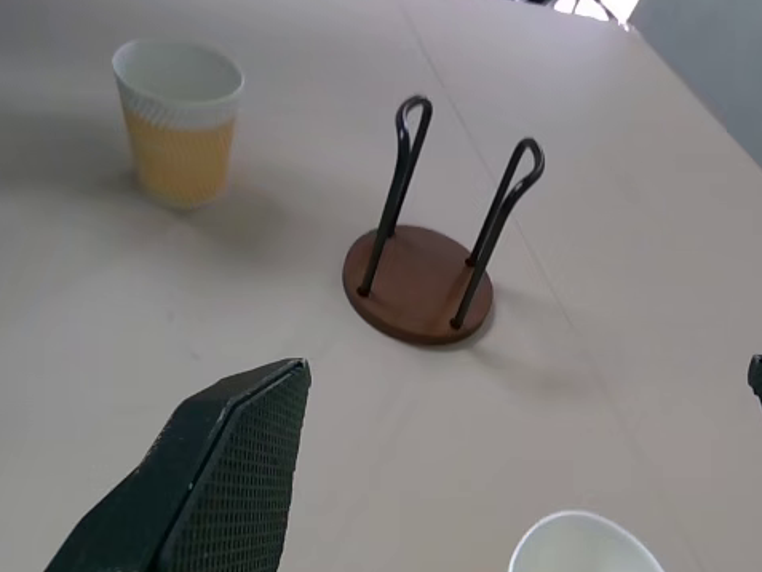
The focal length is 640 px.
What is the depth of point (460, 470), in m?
0.353
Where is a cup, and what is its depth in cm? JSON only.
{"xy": [189, 104], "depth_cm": 35.6}
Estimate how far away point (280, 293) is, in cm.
39.3
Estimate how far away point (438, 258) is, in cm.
45.4
